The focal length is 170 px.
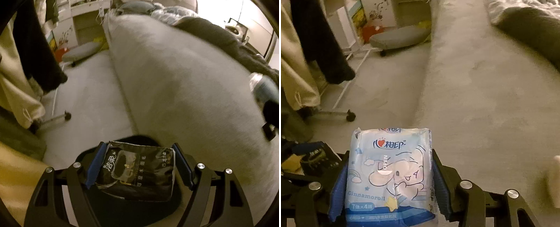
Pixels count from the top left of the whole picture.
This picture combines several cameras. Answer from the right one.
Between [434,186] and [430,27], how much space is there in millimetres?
1513

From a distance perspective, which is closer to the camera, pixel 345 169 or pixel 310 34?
pixel 345 169

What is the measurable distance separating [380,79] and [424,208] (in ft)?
3.237

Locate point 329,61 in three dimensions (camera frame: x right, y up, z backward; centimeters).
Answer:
(-30.2, 17.8, -48.6)

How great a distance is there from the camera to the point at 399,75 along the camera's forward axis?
101.5 cm

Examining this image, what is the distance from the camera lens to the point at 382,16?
4.494 feet

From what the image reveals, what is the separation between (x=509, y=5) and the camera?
455 mm

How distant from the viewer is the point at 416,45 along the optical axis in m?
1.275

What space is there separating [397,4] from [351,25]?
23.04 inches

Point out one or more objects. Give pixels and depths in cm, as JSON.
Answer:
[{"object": "blue tissue pack", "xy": [390, 176], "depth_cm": 8.8}, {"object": "gray bed", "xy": [485, 95], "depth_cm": 23.7}]

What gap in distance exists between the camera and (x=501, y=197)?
7.2 centimetres

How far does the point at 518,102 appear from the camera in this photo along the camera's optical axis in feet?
0.719

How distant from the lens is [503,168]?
0.159 metres

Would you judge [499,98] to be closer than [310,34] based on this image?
Yes

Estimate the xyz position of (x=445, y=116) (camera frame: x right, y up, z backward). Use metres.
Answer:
(0.033, -0.004, -0.223)

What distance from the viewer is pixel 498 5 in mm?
466

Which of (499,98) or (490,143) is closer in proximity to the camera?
(490,143)

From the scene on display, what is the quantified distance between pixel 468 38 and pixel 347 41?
112.0cm
